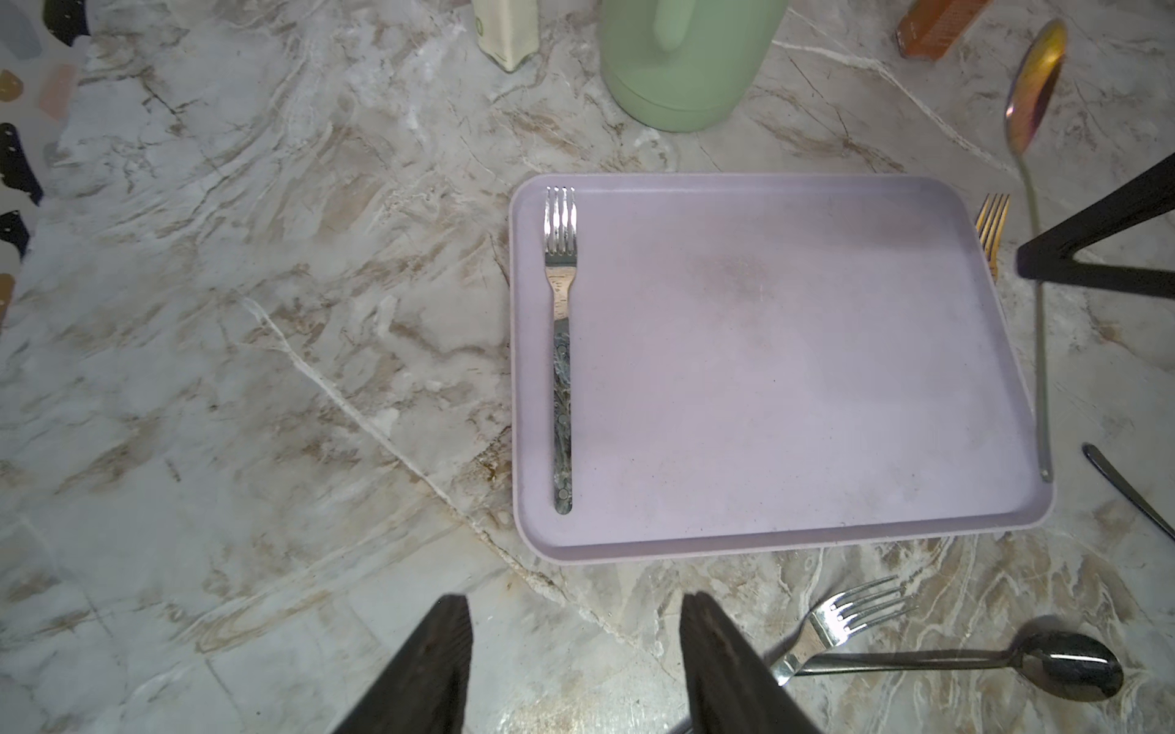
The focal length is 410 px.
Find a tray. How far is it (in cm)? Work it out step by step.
Location: (794, 380)
Endpoints: (512, 370), (1014, 360)
Apparent size = sqrt((1014 - 512)**2 + (370 - 360)**2) = 502 px
Physical size ~ 39.0 cm
Distance = focal length * physical size / apparent size = 410 * 39.0 / 502 = 31.9 cm
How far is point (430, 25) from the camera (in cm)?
36.1
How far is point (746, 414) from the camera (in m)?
0.294
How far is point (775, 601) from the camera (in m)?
0.268
